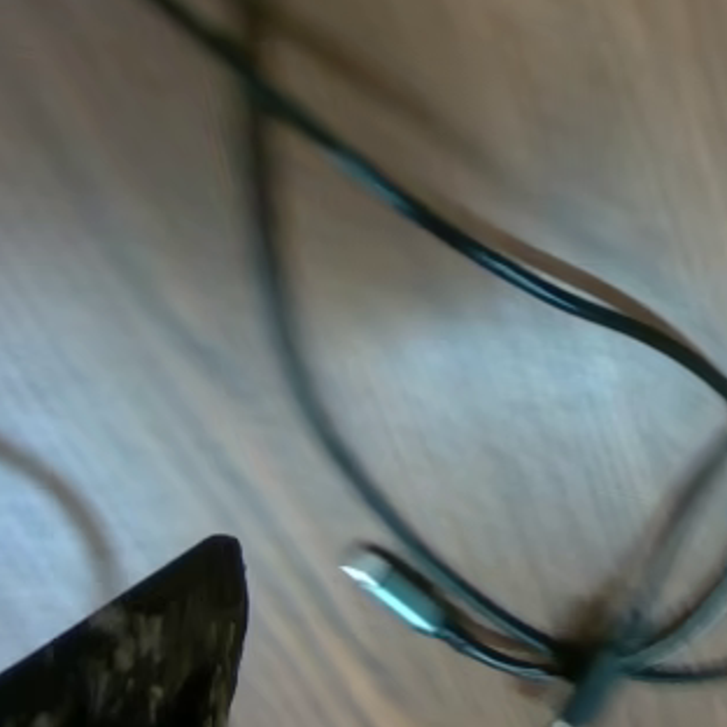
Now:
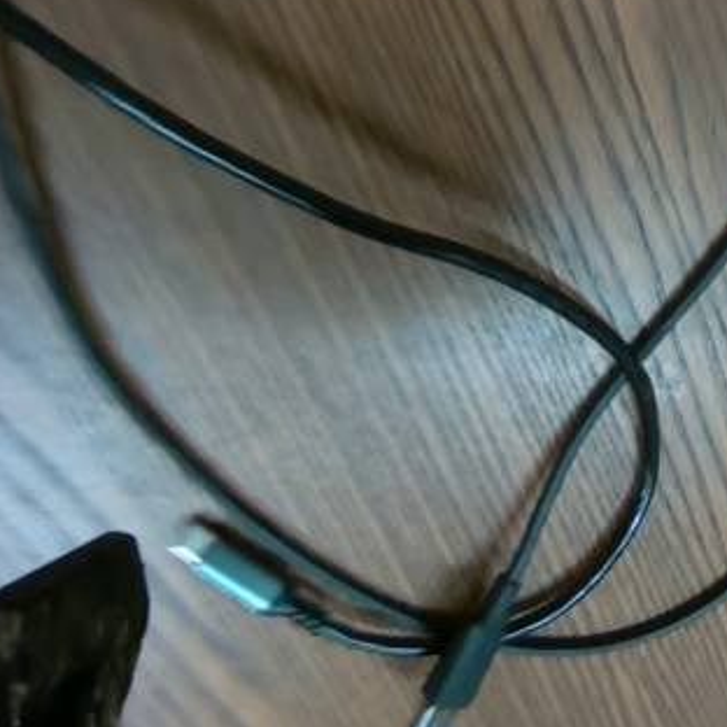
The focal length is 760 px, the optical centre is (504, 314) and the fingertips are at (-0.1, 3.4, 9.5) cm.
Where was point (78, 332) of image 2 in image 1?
[290, 375]
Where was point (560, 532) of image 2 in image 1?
[678, 571]
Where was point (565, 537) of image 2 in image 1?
[681, 576]
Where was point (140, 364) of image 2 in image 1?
[338, 406]
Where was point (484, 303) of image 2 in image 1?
[631, 364]
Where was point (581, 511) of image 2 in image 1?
[697, 553]
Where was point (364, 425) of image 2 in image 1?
[520, 469]
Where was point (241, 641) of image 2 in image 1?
[389, 658]
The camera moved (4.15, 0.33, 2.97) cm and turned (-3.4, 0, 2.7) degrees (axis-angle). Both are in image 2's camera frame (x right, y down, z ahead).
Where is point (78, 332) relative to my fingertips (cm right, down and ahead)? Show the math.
In image 1: (290, 375)
Lens distortion: small
Corrected for the turn = (290, 375) rotated by (3.4, 0, -2.7) degrees = (293, 340)
Shift in x = 293 - 78 = 215 px
Pixels from centre = 293 - 504 = -211 px
Depth = (focal length · move right - pixels from centre · move ahead) / shift = (760 · 4.15 - (-211) · 2.97) / 215 = (3154 - (-626.67)) / 215 = 3780.67 / 215 = 17.6 cm
Right of the camera = (x - centre x) · depth / focal length = (78 - 504) · 17.6 / 760 = -9.9 cm
Down from the camera = (y - centre y) · depth / focal length = (332 - 314) · 17.6 / 760 = 0.4 cm
Offset = (right, down, depth) - fingertips = (-9.9, 0.4, 17.6) - (-0.1, 3.4, 9.5) = (-9.8, -3.0, 8.1) cm
Between the fingers? no
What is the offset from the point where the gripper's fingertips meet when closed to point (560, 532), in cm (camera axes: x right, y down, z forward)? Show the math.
In image 1: (678, 571)
Lens distortion: small
Corrected for the turn = (678, 571) rotated by (3.4, 0, -2.7) degrees = (686, 513)
Shift in x = 686 - 560 = 126 px
Pixels from centre = 686 - 504 = 182 px
Depth = (focal length · move right - pixels from centre · move ahead) / shift = (760 · 4.15 - 182 · 2.97) / 126 = (3154 - 540.54) / 126 = 2613.46 / 126 = 20.7 cm
Right of the camera = (x - centre x) · depth / focal length = (560 - 504) · 20.7 / 760 = 1.5 cm
Down from the camera = (y - centre y) · depth / focal length = (532 - 314) · 20.7 / 760 = 5.9 cm
Offset = (right, down, depth) - fingertips = (1.5, 5.9, 20.7) - (-0.1, 3.4, 9.5) = (1.6, 2.5, 11.2) cm
Between the fingers? no
